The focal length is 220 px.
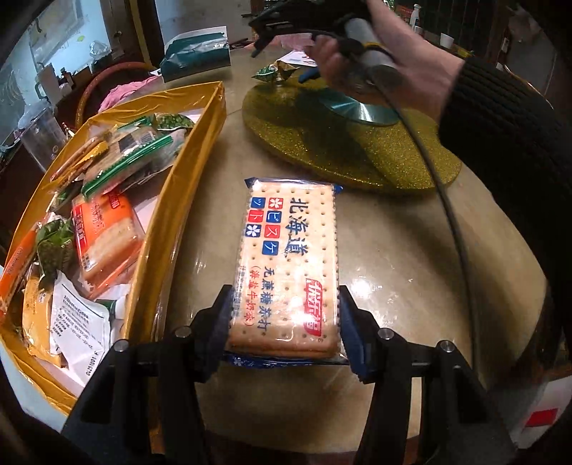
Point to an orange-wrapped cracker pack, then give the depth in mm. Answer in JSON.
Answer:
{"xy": [105, 243], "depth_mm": 113}

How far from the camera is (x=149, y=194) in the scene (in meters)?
0.154

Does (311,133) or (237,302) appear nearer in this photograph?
(237,302)

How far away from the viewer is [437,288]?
15.4 cm

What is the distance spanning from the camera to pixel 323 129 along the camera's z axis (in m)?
0.224

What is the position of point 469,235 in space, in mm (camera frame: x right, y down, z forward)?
(205, -2, 178)

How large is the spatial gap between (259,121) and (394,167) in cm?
15.9

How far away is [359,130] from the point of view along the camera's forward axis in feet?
0.743

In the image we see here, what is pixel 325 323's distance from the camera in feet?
0.320

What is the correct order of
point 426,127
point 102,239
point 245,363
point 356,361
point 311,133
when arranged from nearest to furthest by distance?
1. point 356,361
2. point 245,363
3. point 102,239
4. point 311,133
5. point 426,127

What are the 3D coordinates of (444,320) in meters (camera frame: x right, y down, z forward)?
(0.135, 0.070, 0.139)

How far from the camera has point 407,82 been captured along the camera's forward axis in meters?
0.108

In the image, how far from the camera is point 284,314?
100 mm

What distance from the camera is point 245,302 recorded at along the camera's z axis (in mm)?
102

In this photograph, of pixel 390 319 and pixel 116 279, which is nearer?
pixel 116 279

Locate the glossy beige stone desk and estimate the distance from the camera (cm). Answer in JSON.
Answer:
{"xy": [410, 286], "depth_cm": 15.6}

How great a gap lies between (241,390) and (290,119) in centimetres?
26.9

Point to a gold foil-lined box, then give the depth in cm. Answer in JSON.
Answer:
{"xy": [186, 171], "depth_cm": 13.5}

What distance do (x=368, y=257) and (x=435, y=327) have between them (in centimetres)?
8.6

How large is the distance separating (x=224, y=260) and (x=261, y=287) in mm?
74
